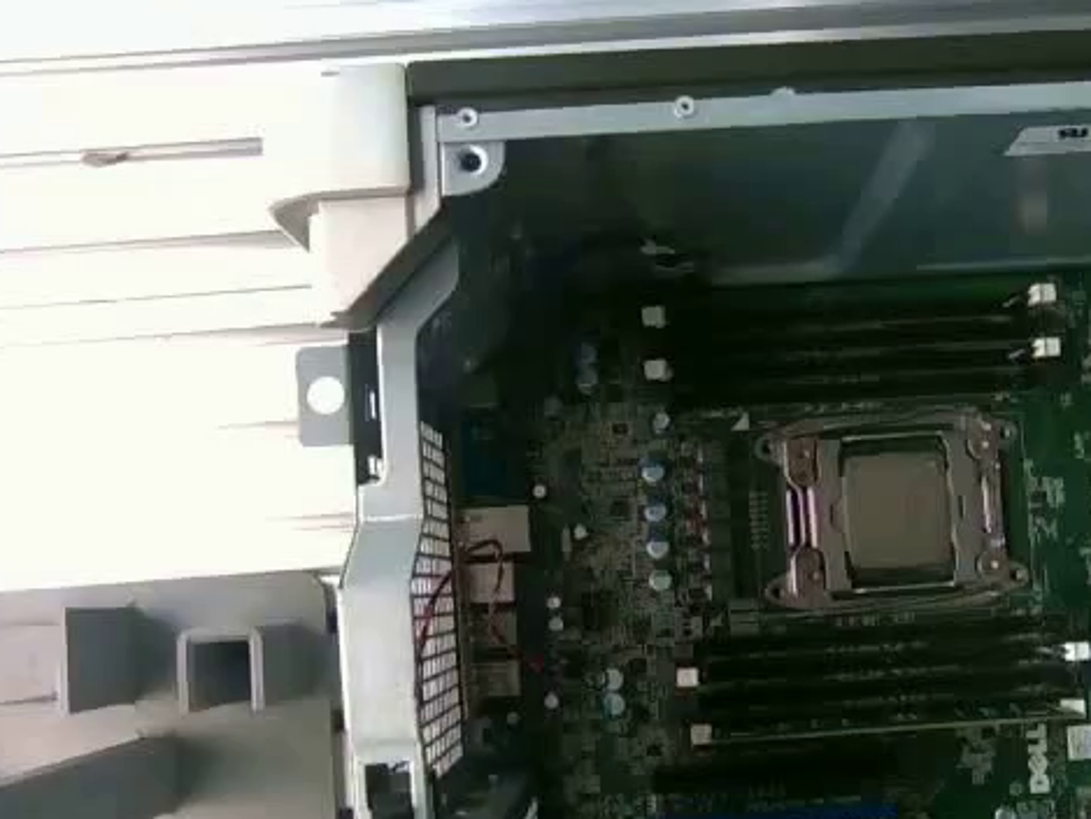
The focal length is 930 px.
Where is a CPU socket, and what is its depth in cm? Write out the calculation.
Pixel: (894, 503)
Edge pixels: (785, 517), (1003, 503)
Size in the image = √((1003 − 785)² + (517 − 503)²) = 218 px
Physical size ≈ 8.5 cm
Depth = focal length × physical size / size in the image = 930 × 8.5 / 218 = 36.3 cm
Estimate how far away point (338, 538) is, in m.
0.37
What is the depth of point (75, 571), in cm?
37.1
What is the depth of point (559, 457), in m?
0.36
